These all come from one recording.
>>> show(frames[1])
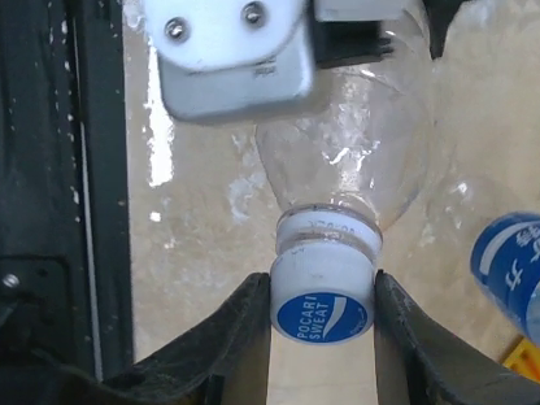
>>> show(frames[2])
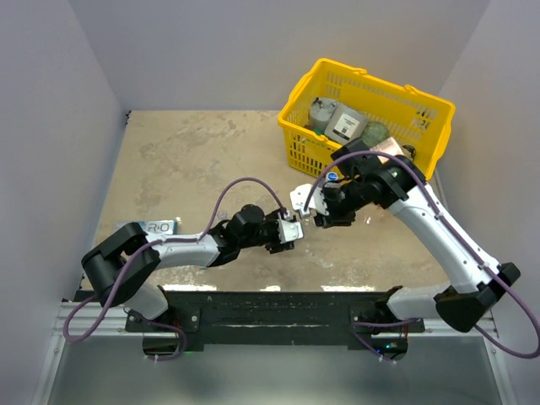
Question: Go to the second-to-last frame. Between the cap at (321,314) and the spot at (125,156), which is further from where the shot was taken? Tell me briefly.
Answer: the spot at (125,156)

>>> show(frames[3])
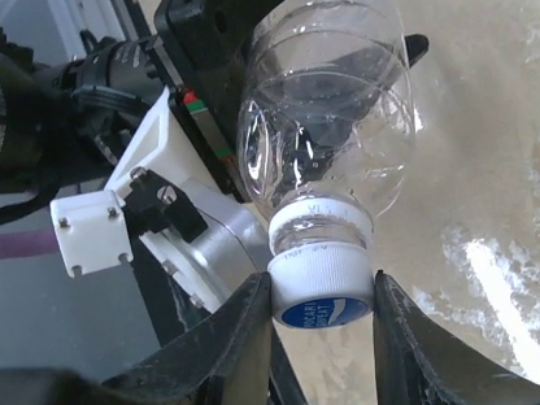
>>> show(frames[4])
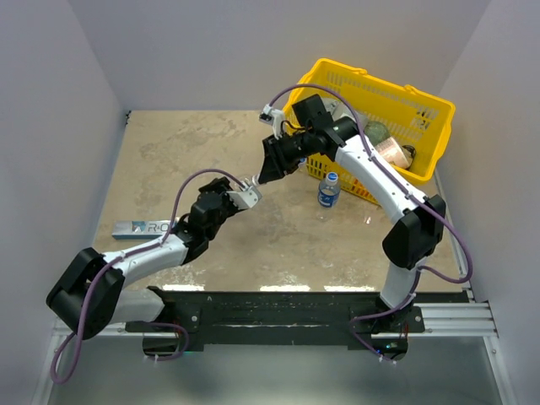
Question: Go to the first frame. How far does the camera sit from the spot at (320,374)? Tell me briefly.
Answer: Somewhere near 42.4 cm.

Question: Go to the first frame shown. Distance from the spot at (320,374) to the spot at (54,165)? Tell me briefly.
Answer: 26.1 cm or so.

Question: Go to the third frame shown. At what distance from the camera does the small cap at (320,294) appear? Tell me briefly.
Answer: The depth is 13.0 cm.

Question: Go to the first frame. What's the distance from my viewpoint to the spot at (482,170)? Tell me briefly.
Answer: 37.2 cm or so.

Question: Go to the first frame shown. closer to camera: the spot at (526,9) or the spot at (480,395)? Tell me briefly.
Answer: The spot at (480,395) is closest.

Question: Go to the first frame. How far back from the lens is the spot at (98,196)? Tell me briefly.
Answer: Around 38.4 cm.

